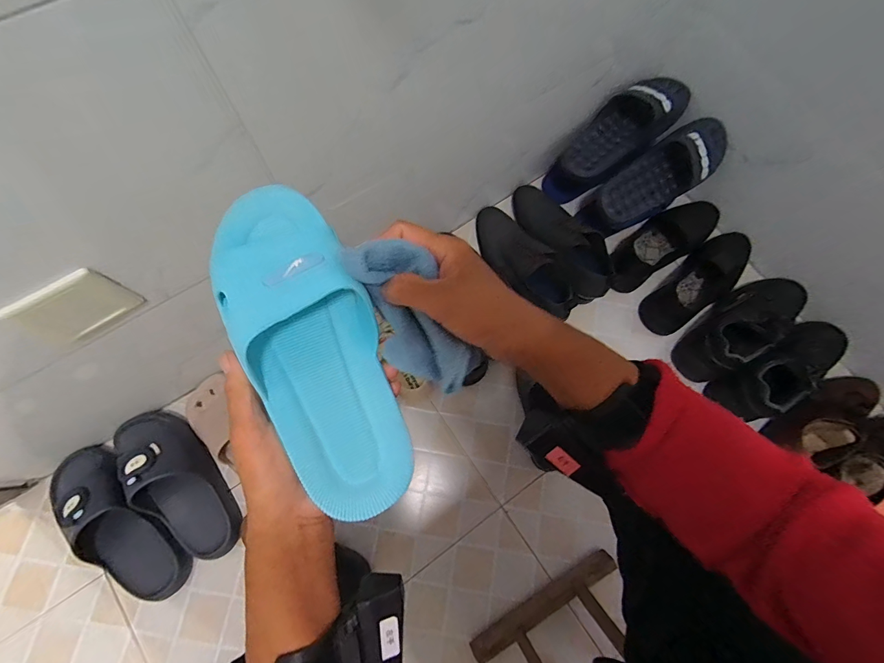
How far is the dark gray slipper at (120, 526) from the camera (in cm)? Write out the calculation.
Opposite edges: (65, 458), (167, 598)
Physical size across the view ≈ 27.9 cm
Size in pixels = sqrt((167 - 65)^2 + (598 - 458)^2) = 173 px
Focal length ≈ 400 px
Distance from the camera = focal length * physical size / size in pixels = 400 * 27.9 / 173 = 64.5 cm
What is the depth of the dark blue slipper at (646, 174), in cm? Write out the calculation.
Opposite edges: (588, 226), (725, 128)
Physical size across the view ≈ 32.3 cm
Size in pixels = sqrt((725 - 588)^2 + (226 - 128)^2) = 168 px
Distance from the camera = focal length * physical size / size in pixels = 400 * 32.3 / 168 = 76.9 cm
